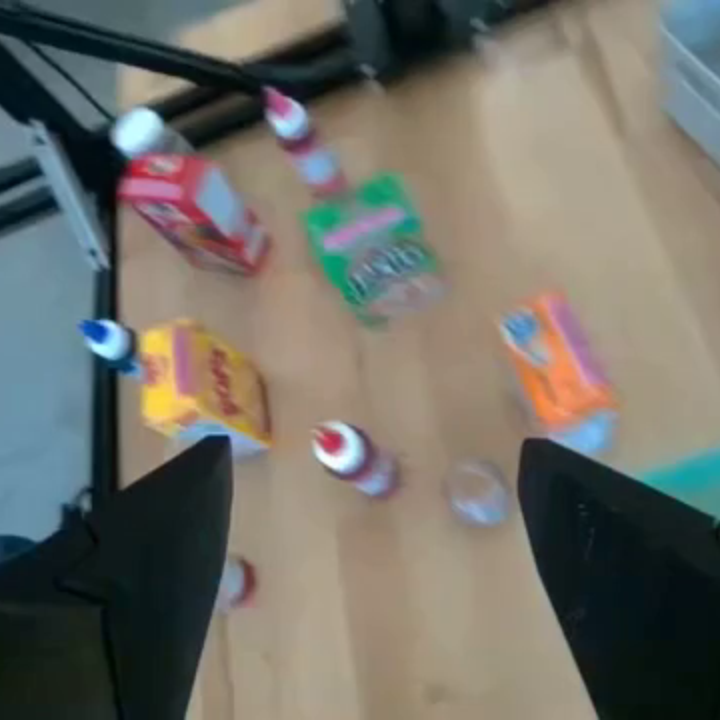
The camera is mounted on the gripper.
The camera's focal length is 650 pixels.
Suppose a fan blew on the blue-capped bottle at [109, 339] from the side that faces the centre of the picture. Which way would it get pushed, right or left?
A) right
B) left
B
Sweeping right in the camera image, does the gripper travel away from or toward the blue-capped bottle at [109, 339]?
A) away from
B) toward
A
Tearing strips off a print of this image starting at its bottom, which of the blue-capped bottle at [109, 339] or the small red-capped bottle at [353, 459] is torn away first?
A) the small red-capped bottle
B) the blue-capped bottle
A
